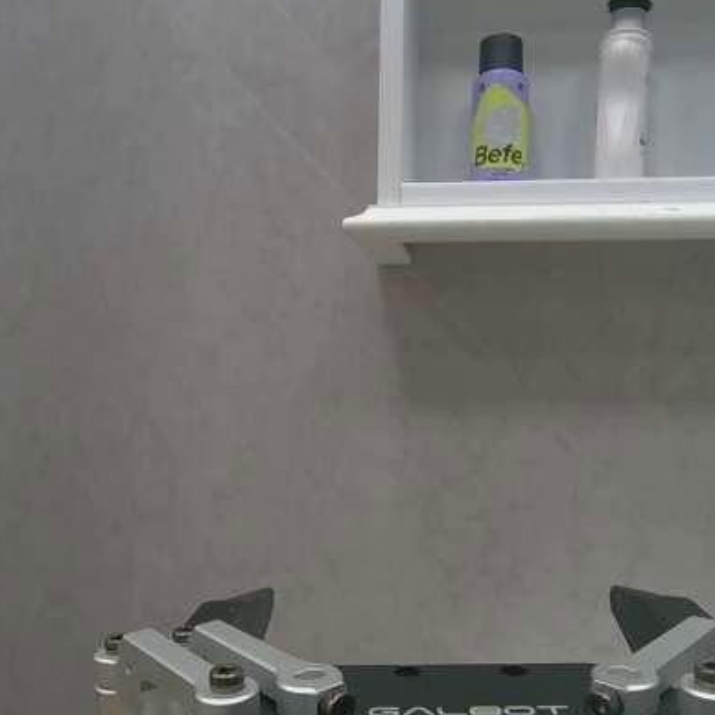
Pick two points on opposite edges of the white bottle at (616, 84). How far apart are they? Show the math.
Physical size ~ 3.5 cm
Opposite edges: (599, 83), (646, 86)
Size in pixels = sqrt((646 - 599)**2 + (86 - 83)**2) = 47 px
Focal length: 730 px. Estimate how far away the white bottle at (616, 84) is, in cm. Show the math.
Distance from the camera = focal length * physical size / size in pixels = 730 * 3.5 / 47 = 54.4 cm
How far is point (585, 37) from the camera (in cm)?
60.3
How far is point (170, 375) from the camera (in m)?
0.668
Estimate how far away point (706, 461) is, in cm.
60.3
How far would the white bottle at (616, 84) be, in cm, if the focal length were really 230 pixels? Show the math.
Distance from the camera = focal length * physical size / size in pixels = 230 * 3.5 / 47 = 17.1 cm
